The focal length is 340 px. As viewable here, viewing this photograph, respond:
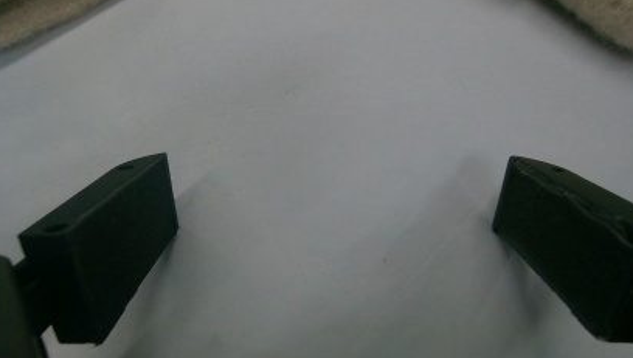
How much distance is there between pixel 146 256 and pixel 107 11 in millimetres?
110

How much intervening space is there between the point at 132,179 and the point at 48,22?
0.10m

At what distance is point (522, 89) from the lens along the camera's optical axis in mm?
121

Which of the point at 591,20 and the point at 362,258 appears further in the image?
the point at 591,20

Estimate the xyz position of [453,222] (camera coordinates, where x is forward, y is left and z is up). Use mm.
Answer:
(100, -40, -13)

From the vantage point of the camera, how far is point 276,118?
0.370 feet

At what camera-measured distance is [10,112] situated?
11.1cm

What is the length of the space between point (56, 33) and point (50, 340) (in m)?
0.11

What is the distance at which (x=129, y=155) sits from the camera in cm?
10.6

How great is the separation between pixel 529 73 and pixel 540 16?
3.2 centimetres

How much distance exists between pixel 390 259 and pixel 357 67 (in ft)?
0.23

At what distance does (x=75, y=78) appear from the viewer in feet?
0.39

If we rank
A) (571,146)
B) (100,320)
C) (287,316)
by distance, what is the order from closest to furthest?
(100,320)
(287,316)
(571,146)

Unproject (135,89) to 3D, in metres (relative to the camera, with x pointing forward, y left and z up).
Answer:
(0.116, 0.063, 0.031)

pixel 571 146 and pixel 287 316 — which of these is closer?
pixel 287 316

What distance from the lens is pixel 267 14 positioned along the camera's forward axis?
133 mm

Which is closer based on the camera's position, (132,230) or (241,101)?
(132,230)

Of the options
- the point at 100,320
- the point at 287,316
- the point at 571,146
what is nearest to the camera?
the point at 100,320

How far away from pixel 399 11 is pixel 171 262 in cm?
12.5

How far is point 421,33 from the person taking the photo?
0.13 m

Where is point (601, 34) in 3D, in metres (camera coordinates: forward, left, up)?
(0.129, -0.109, 0.056)

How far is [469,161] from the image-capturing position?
0.11 metres

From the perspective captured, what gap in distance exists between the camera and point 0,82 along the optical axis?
0.12m
